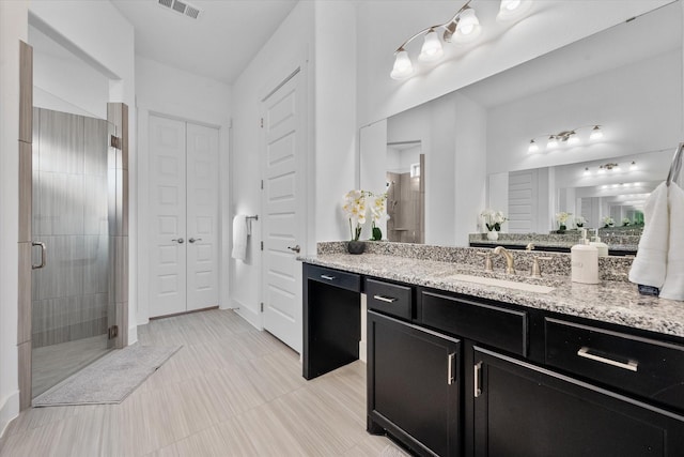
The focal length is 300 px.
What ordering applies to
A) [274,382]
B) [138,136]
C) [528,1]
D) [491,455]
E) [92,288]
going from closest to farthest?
[491,455] < [528,1] < [274,382] < [92,288] < [138,136]

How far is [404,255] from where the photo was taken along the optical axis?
2.12m

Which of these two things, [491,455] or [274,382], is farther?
[274,382]

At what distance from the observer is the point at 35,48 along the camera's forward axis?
2383 millimetres

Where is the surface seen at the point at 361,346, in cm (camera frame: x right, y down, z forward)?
(16, 96, 246)

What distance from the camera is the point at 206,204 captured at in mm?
3803

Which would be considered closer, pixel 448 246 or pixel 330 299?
pixel 448 246

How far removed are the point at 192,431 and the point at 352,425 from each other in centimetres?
85

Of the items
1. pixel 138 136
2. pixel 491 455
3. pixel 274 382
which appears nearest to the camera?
pixel 491 455

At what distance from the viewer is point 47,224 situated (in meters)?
2.14

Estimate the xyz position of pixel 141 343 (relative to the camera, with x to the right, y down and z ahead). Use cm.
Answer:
(-186, 106, 278)

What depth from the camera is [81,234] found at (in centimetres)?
240

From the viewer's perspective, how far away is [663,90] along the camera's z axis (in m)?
1.17

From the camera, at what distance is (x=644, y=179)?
4.05ft

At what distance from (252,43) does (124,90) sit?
1287 mm

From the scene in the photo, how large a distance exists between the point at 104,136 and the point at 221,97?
1664mm

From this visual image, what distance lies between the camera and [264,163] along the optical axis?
9.93 feet

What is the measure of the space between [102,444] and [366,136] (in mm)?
2481

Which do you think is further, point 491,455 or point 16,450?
point 16,450

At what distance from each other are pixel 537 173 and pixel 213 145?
142 inches

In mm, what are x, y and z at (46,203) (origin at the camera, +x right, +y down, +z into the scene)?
(-2103, -175, 2137)

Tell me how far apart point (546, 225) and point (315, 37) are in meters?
2.01

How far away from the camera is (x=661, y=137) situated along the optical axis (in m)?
1.20
